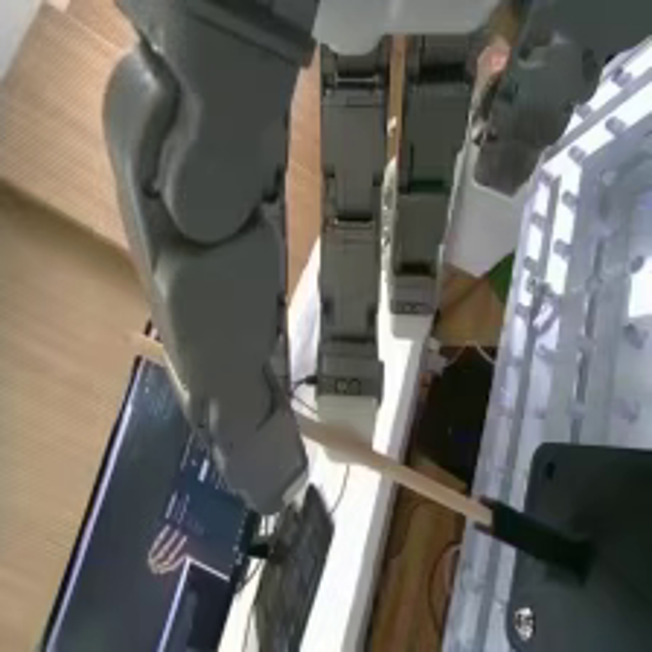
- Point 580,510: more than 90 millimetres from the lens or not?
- Yes.
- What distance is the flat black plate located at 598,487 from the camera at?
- 161 millimetres.
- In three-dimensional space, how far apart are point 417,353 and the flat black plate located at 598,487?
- 405 millimetres.
